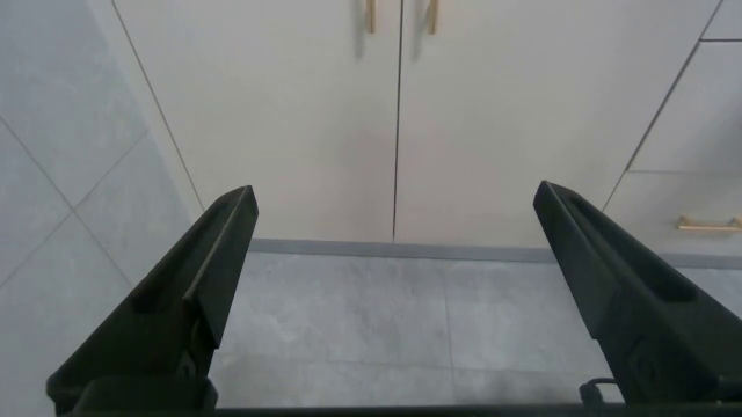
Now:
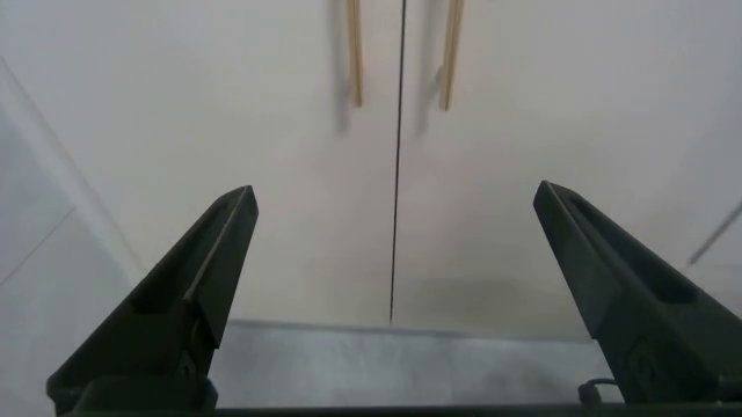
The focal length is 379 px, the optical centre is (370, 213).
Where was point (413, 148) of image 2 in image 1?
[408, 72]
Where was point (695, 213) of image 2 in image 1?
[615, 127]
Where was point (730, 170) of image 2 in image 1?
[634, 90]
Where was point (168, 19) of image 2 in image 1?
out of view
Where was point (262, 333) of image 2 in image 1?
[286, 254]
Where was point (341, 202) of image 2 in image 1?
[356, 117]
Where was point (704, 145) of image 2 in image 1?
[611, 68]
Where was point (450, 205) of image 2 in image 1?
[435, 120]
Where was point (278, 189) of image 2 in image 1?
[311, 106]
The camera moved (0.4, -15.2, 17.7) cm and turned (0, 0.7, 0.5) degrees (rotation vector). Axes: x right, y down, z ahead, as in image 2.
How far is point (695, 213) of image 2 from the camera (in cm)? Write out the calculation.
Match in image 1: (615, 127)
Lens distortion: small
With the camera's turn undone = (615, 127) rotated by (0, -0.7, -0.5) degrees = (608, 126)
Disparity in x = 608 - 695 = -87 px
Pixels from centre = 608 - 370 = 238 px
Depth = (focal length * move right - pixels from centre * move ahead) / disparity = (379 * 0.4 - 238 * 17.7) / (-87) = (151.6 - 4212.6) / (-87) = -4061 / (-87) = 46.7 cm
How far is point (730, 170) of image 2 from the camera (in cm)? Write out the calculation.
Match in image 1: (634, 90)
Lens distortion: too large to triangulate
Depth: about 41.9 cm
